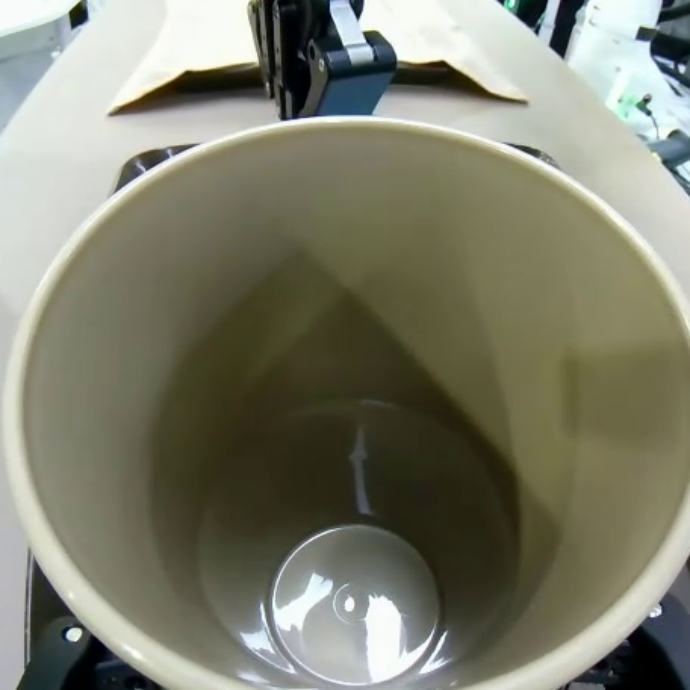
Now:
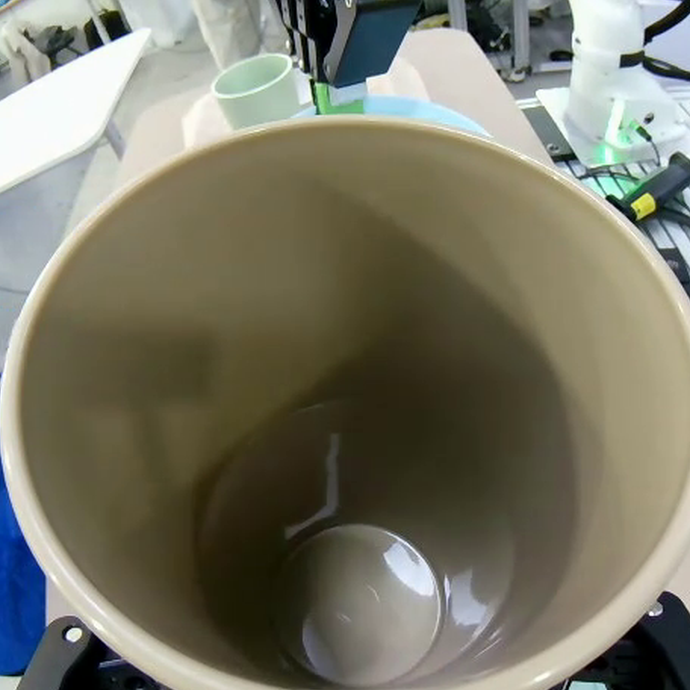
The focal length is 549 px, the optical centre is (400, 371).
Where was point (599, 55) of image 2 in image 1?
[615, 23]
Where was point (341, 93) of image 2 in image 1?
out of view
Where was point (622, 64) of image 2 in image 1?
[638, 36]
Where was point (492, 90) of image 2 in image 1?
[512, 23]
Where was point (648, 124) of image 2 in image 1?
[646, 104]
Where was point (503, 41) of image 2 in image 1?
hidden
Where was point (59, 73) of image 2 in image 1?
out of view
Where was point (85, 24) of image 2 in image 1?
out of view
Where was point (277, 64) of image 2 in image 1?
out of view
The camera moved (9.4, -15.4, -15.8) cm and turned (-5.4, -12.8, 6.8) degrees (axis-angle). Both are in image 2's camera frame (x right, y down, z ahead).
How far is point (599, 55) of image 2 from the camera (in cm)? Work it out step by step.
Same point in image 1: (615, 23)
Lens distortion: too large to triangulate
Depth by eye ~ 68.6 cm
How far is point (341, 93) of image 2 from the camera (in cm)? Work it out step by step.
Same point in image 1: out of view, so can't triangulate
Depth by eye ~ 21.9 cm
